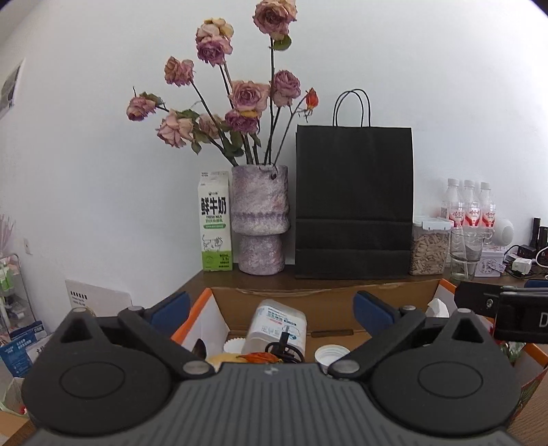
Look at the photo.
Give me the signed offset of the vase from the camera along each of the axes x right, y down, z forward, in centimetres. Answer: [-2.5, -2.1, 54.0]
